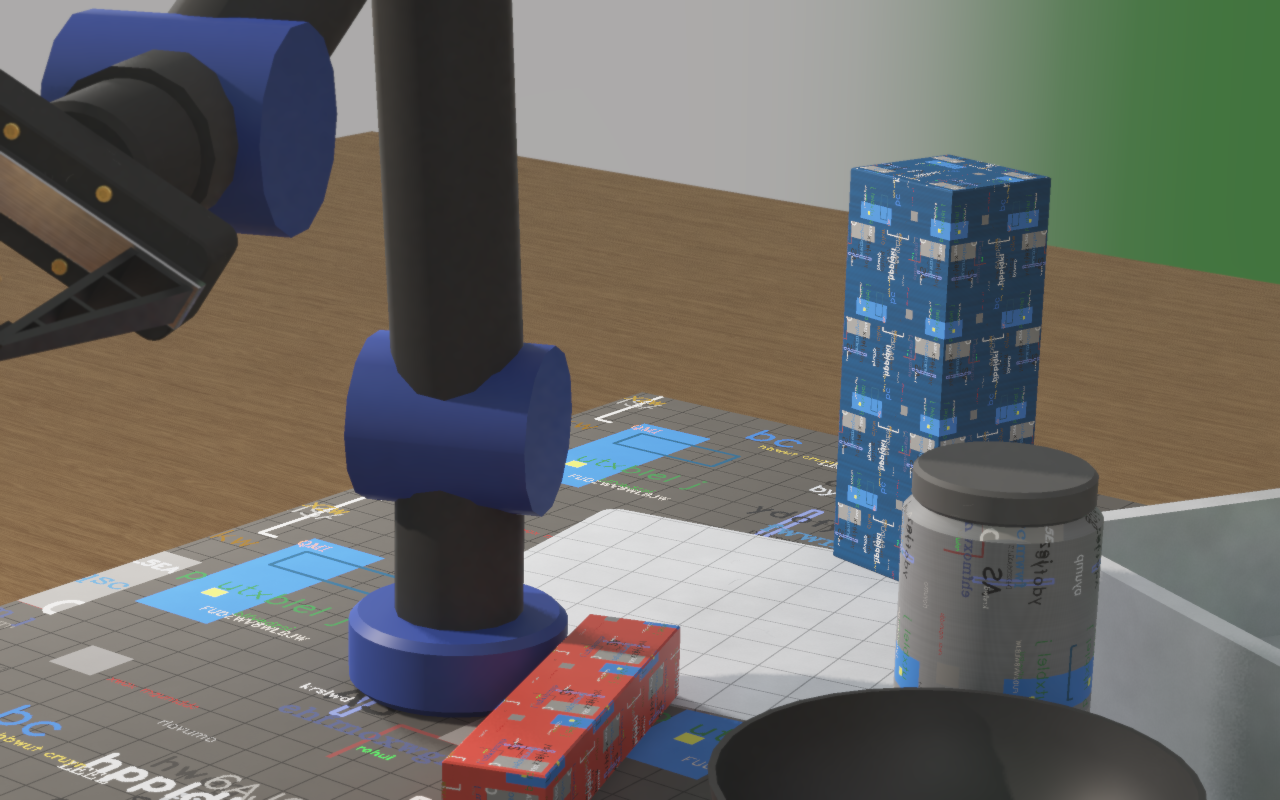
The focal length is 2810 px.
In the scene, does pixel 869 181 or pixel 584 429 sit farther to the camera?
pixel 584 429

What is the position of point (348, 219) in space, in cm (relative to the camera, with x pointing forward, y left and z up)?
(648.5, 67.3, 41.7)

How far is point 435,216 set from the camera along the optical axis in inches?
47.30

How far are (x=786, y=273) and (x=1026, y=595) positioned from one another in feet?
16.191

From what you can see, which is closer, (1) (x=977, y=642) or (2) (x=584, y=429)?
(1) (x=977, y=642)

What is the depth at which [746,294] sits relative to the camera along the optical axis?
5.866 metres

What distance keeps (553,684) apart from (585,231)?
5.238 metres

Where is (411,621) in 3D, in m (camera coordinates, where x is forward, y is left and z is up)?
(1.277, 0.104, -0.101)

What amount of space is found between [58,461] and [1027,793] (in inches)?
144.13

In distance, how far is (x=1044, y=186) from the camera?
142.3cm

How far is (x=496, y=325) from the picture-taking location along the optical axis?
1.230 metres

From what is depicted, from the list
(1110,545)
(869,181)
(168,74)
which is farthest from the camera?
(869,181)

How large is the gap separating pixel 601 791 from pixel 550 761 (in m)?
0.067

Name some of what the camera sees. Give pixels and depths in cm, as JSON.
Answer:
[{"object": "box", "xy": [933, 331], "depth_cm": 140.7}]

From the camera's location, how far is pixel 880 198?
1.422 m

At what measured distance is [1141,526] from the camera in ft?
4.362

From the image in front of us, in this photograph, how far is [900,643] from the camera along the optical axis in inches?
46.61

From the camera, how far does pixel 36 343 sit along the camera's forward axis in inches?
30.35
